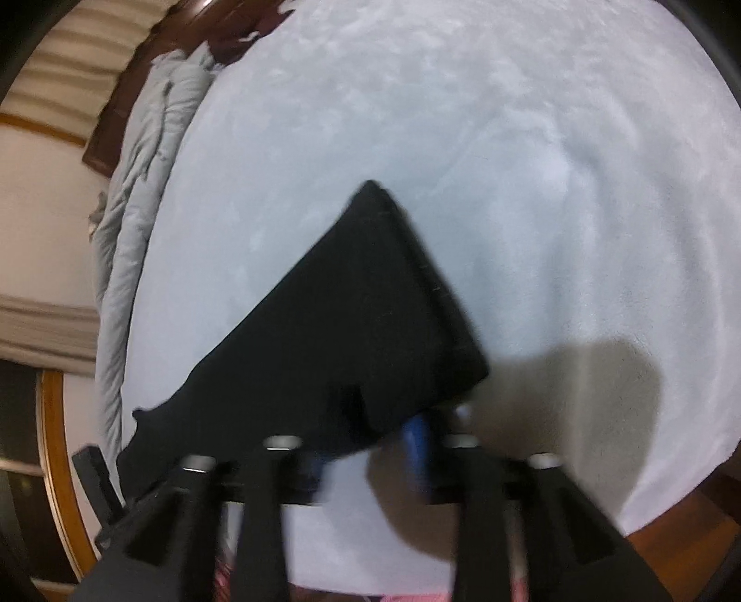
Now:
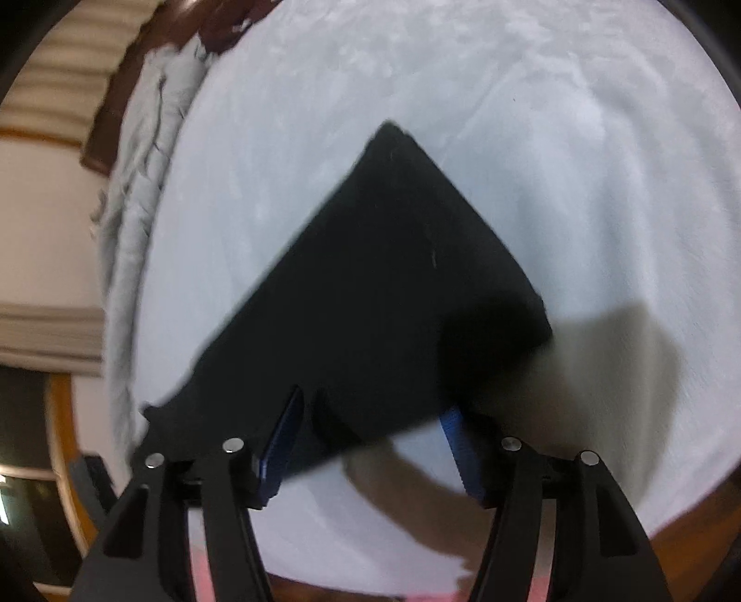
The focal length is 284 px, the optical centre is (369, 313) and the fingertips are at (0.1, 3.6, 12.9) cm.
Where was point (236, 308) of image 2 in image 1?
[231, 329]
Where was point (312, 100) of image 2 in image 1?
[308, 135]
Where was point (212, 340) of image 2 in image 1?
[206, 353]
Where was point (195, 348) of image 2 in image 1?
[188, 359]
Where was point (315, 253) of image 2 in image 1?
[304, 289]
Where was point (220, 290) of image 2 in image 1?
[215, 309]
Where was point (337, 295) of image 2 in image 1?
[323, 327]
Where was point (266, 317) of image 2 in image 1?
[259, 340]
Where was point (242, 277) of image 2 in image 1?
[237, 301]
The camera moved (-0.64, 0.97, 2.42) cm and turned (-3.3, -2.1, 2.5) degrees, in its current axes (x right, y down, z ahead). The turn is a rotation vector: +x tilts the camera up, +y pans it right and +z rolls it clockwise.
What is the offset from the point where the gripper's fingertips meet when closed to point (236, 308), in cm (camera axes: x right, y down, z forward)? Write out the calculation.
In image 1: (231, 329)
Lens distortion: too large to triangulate
Depth ≈ 21.9 cm
Right of the camera ≈ -11.1 cm
Down from the camera ≈ -0.4 cm
From the fingertips = (right, down, depth) − fingertips = (-11.1, -0.4, 21.9) − (0.1, 3.6, 12.9) = (-11.2, -4.0, 9.0) cm
Between the fingers? no
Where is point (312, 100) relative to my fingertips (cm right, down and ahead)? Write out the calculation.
In image 1: (308, 135)
Lens distortion: too large to triangulate
Depth ≈ 19.5 cm
Right of the camera ≈ -5.0 cm
Down from the camera ≈ -18.8 cm
From the fingertips = (right, down, depth) − fingertips = (-5.0, -18.8, 19.5) − (0.1, 3.6, 12.9) = (-5.1, -22.4, 6.6) cm
Between the fingers? no
